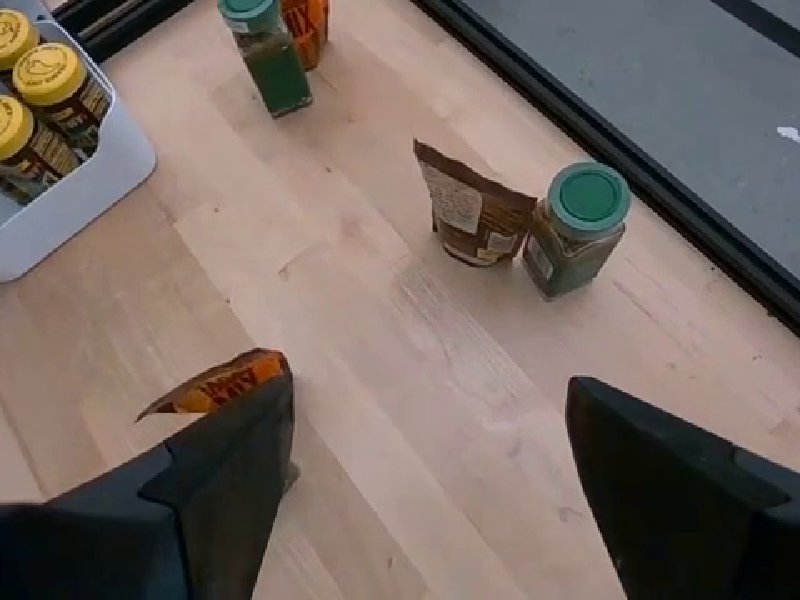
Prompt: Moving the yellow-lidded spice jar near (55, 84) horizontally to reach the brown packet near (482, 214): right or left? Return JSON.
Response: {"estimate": "right"}

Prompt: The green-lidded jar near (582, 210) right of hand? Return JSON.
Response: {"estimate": true}

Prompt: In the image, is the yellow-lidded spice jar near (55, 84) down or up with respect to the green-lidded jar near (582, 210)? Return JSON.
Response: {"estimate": "up"}

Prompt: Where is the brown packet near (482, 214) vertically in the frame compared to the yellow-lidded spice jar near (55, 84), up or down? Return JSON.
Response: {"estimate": "down"}

